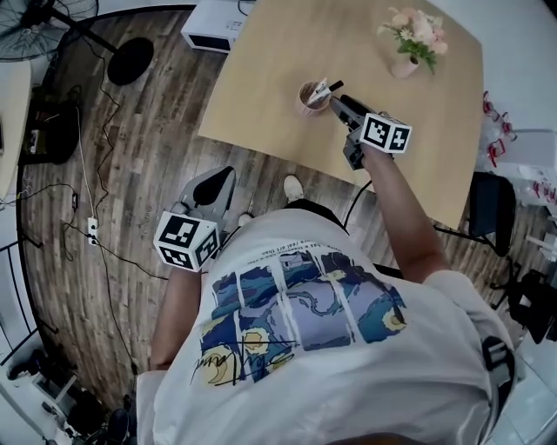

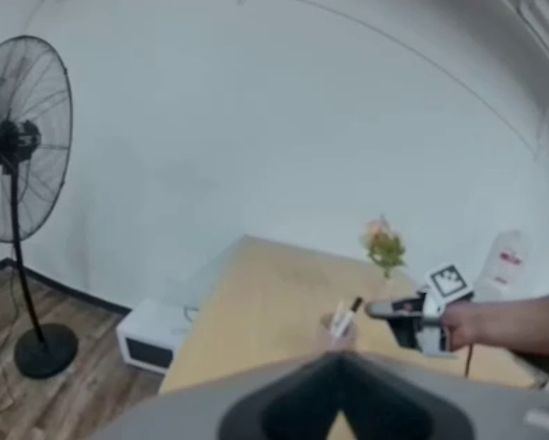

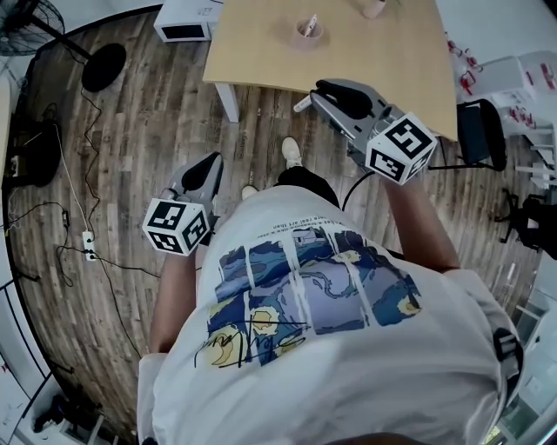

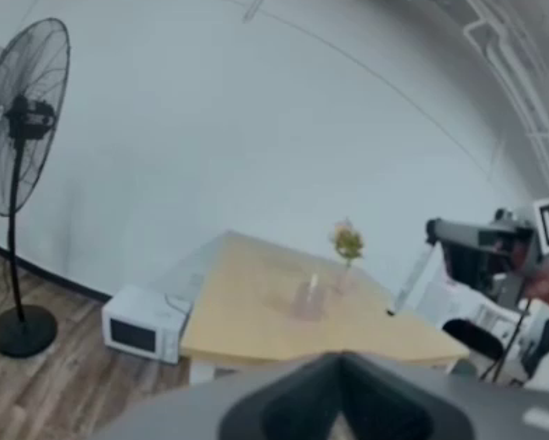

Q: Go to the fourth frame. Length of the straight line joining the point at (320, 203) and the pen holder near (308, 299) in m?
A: Roughly 0.907 meters.
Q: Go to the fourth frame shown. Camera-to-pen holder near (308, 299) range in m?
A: It's about 0.536 meters away.
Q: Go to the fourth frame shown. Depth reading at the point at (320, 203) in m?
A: Looks like 1.359 meters.
